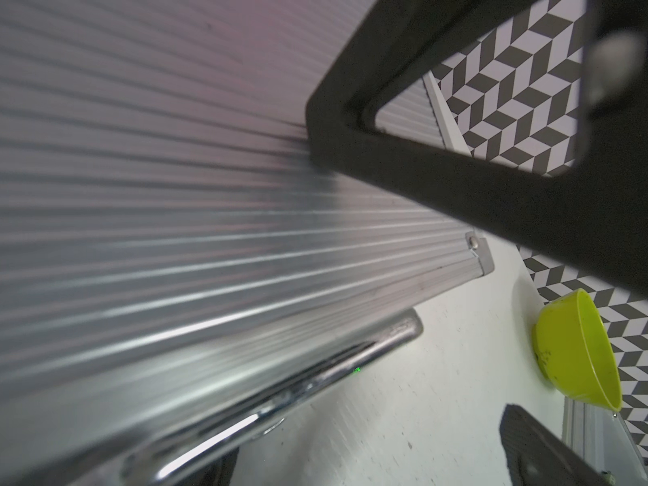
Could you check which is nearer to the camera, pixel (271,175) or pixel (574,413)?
Pixel (271,175).
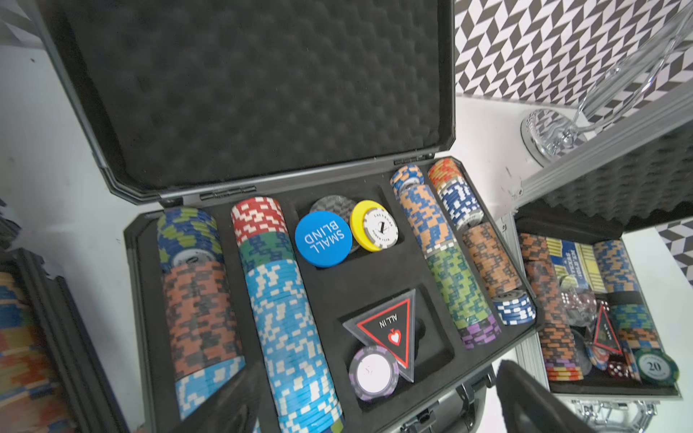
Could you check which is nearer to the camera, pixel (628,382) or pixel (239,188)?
Pixel (239,188).
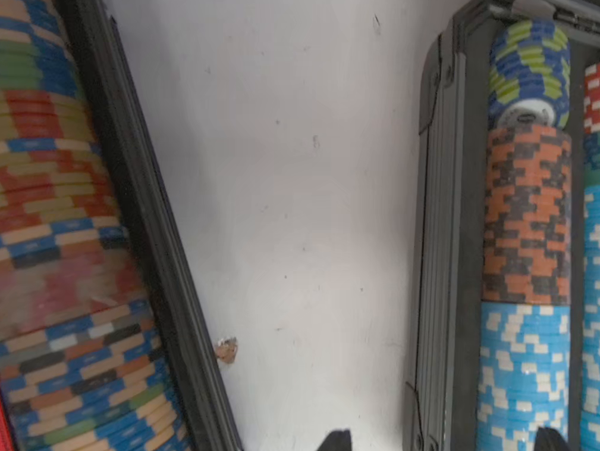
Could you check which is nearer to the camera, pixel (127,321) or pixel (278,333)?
Pixel (127,321).
